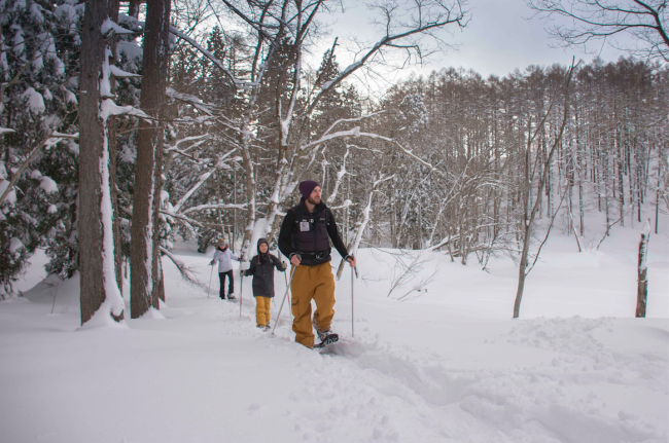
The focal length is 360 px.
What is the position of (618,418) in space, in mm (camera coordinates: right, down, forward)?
(1757, 1224, 2252)

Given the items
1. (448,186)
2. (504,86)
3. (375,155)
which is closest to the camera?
(375,155)

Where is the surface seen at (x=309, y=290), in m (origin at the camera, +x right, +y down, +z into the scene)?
(-0.32, 0.88, 4.62)

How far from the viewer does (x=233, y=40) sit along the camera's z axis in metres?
8.27

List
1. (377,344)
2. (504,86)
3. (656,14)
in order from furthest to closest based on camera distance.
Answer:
(504,86)
(656,14)
(377,344)

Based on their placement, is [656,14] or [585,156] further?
[585,156]

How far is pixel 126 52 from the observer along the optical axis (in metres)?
7.54

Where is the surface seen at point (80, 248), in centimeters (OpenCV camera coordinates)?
(-321, 34, 461)

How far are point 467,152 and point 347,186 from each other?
7406 millimetres

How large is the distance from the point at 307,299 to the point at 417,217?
24.3m

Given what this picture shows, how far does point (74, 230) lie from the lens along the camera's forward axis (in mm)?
8719

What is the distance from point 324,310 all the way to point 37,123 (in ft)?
23.2

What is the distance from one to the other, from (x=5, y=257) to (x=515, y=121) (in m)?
19.5

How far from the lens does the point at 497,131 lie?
21953mm

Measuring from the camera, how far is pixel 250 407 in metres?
2.42

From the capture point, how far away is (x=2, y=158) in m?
7.59

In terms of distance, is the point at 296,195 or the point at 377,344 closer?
the point at 377,344

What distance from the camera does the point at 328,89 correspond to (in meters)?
8.86

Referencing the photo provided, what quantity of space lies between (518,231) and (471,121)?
23.7 ft

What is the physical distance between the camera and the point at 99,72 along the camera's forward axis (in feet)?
15.3

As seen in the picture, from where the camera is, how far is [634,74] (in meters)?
10.4

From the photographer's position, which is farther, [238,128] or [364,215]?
[364,215]

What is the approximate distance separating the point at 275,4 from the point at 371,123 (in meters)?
7.20
